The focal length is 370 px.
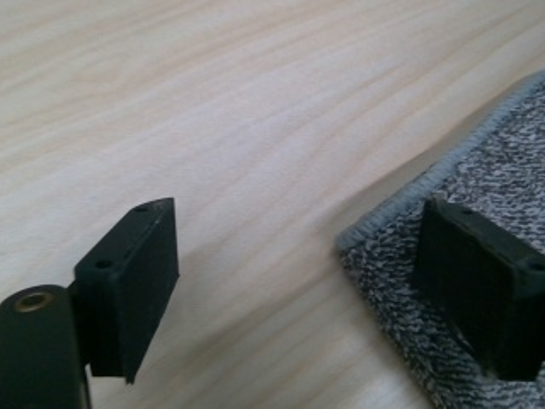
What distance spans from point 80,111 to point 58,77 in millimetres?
17

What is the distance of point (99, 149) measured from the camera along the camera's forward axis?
125 millimetres

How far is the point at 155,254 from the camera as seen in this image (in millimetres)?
81

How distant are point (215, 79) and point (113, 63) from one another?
3.8 cm

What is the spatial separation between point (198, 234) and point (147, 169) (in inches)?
1.14

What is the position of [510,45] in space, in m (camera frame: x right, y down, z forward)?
(0.105, -0.071, 0.165)

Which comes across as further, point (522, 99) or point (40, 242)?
point (522, 99)

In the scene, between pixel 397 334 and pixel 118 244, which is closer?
pixel 118 244

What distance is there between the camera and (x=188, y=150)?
12.9 centimetres

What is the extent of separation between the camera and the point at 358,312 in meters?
0.117

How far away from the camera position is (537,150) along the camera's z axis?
13.0 cm

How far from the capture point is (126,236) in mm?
75

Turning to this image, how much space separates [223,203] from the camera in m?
0.124

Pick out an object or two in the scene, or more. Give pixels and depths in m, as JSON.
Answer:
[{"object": "towel", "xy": [518, 161], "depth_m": 0.127}]

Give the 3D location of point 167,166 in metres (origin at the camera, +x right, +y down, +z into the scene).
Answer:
(-0.036, -0.013, 0.126)

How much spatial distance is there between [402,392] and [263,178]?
79 mm

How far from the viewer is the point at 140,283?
73mm

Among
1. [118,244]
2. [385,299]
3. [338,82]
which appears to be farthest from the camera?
[338,82]
